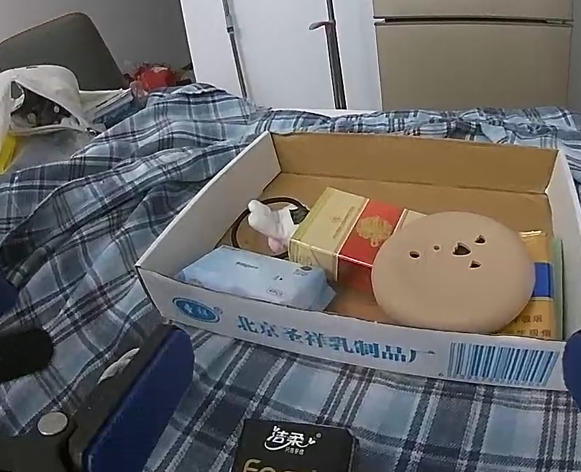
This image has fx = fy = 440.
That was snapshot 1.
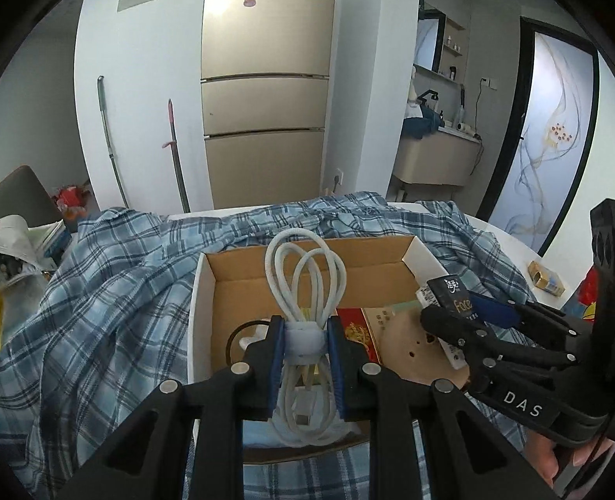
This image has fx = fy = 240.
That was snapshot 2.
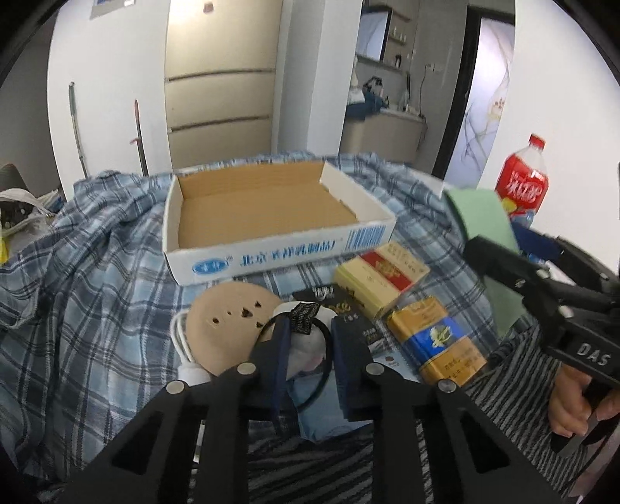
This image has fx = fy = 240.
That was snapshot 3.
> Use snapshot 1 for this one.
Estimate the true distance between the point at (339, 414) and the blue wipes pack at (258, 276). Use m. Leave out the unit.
0.083
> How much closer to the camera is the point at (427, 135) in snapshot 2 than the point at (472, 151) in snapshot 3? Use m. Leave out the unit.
0.281
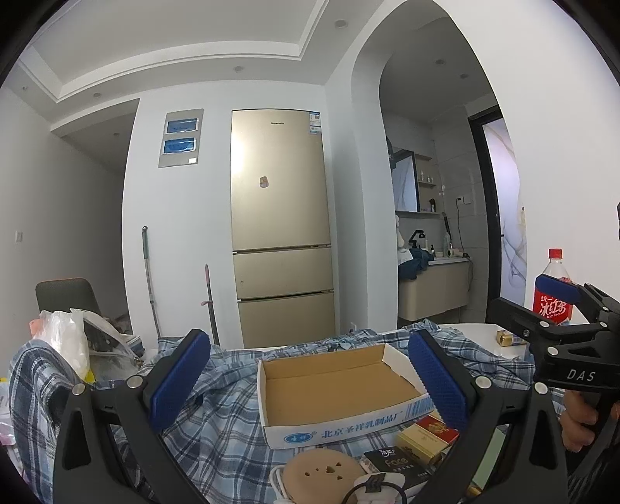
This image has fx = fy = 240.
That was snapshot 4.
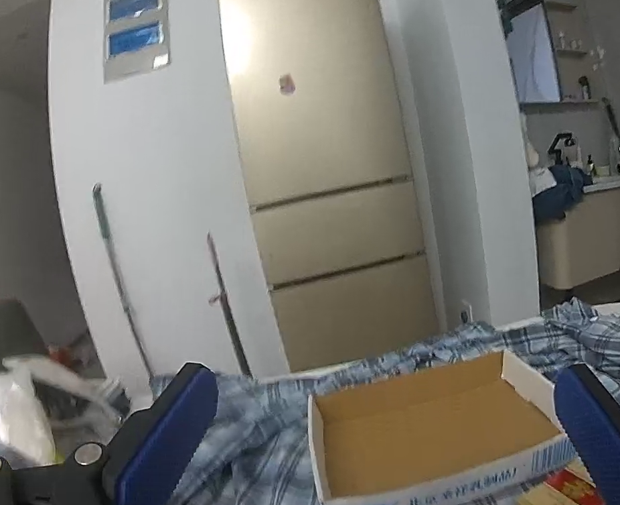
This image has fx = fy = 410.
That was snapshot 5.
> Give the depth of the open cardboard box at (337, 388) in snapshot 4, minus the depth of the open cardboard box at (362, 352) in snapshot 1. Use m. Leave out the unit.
0.141
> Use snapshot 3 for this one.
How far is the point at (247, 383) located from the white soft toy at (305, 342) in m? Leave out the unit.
0.048
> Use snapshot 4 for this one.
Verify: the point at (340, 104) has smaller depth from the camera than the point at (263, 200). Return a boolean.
False
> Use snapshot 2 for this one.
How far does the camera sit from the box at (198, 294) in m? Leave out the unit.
0.175
